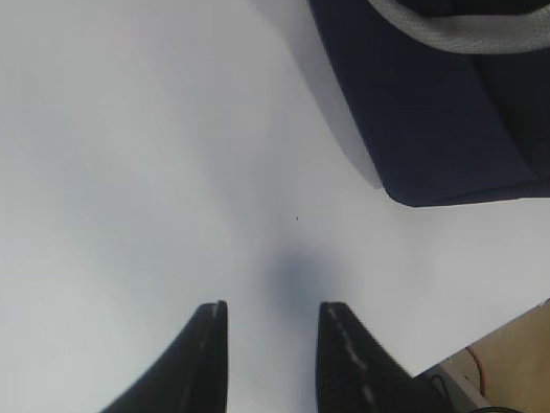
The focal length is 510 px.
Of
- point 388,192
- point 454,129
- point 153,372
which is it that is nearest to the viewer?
point 153,372

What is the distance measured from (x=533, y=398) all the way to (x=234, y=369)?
112.8 centimetres

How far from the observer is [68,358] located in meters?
0.28

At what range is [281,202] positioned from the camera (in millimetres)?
310

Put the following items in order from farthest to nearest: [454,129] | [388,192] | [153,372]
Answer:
1. [388,192]
2. [454,129]
3. [153,372]

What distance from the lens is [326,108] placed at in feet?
1.04

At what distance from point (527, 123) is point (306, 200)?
0.14m

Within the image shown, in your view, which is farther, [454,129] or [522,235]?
[522,235]

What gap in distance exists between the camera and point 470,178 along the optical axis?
0.785ft

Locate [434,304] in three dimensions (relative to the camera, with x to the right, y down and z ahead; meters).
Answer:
(0.105, 0.065, 0.343)

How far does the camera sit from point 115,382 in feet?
0.94

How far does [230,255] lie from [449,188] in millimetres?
127

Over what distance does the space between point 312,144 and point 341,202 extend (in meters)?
0.04

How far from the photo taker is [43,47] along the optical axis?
269mm

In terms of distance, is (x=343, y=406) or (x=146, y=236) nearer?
(x=343, y=406)

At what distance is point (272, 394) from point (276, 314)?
0.160 ft

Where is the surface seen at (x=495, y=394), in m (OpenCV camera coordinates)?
(0.487, 0.417, 1.163)

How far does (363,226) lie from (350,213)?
12mm

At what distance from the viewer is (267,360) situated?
1.020 feet

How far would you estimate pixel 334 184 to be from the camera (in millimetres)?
320

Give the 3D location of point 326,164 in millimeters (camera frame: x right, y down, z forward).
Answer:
(32, -26, 318)

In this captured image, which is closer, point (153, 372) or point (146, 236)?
point (153, 372)

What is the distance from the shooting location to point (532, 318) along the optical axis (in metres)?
1.18
